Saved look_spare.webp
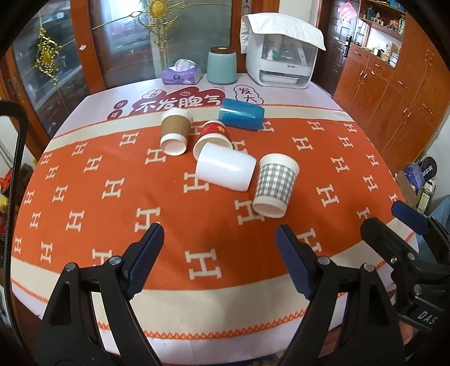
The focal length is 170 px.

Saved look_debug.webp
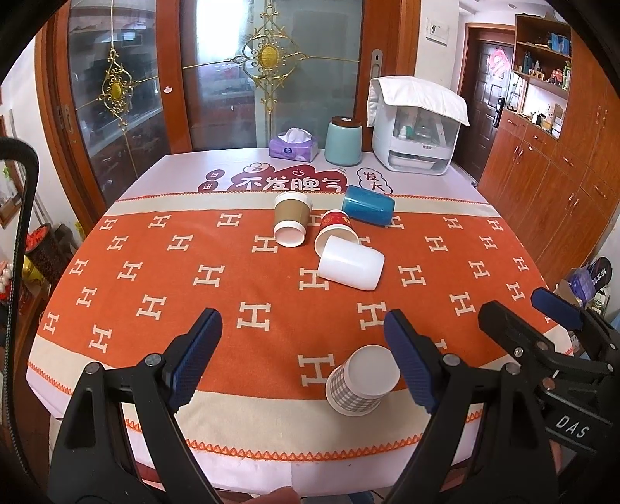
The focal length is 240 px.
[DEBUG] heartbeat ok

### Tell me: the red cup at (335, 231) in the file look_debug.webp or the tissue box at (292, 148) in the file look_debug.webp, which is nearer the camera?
the red cup

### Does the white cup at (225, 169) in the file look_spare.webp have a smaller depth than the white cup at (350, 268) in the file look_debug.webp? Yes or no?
yes

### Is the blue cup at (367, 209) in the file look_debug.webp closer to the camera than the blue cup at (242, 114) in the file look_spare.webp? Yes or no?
no

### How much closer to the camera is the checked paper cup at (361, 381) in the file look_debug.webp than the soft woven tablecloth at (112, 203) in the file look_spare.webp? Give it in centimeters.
9.5 centimeters

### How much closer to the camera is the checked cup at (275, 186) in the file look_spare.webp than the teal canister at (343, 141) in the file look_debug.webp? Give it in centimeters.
39.0 centimeters

